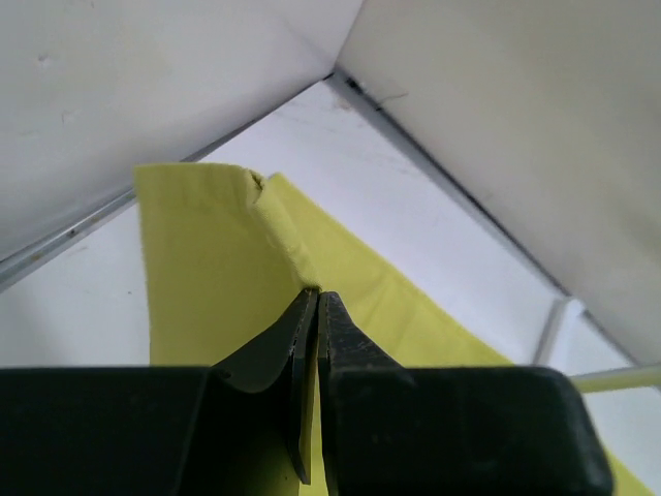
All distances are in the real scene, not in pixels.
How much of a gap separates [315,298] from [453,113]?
0.578 m

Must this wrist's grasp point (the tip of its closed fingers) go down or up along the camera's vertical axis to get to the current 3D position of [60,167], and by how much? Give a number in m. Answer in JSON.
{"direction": "up", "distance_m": 0.094}

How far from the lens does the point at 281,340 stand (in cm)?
9.5

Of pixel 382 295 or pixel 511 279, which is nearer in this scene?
pixel 382 295

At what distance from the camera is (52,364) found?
1.155 feet

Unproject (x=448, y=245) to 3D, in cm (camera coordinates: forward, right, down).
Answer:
(61.8, 17.6, -1.3)

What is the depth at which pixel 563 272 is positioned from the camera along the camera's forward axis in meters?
0.698

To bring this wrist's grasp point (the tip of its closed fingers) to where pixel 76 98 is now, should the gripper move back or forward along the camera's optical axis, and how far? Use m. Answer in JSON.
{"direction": "forward", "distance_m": 0.167}

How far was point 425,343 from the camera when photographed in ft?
1.698

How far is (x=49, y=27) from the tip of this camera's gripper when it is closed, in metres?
0.261

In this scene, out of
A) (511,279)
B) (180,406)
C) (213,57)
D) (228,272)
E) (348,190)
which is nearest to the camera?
(180,406)

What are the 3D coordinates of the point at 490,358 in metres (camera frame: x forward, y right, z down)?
(0.548, 0.213, 0.142)

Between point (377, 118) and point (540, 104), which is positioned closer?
point (540, 104)

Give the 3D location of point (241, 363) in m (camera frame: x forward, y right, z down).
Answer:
(0.081, -0.019, 0.022)

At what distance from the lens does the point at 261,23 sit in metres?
0.431

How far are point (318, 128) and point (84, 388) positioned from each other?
0.611m

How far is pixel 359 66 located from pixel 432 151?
0.609 feet

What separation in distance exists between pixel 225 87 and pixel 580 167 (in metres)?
0.500

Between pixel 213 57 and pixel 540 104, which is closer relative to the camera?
pixel 213 57

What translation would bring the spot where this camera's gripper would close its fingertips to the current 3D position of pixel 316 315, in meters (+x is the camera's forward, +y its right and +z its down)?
(-0.022, 0.001, 0.003)

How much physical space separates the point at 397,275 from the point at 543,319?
274mm

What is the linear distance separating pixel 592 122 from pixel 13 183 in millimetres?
654

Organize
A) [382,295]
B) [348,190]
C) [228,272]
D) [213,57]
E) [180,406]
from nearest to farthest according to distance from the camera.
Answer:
[180,406] → [228,272] → [213,57] → [382,295] → [348,190]

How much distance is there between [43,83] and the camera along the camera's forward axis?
0.928 feet

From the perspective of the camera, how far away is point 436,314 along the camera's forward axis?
0.546 metres

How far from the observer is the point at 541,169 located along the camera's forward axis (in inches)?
24.01

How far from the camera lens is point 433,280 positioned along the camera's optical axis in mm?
574
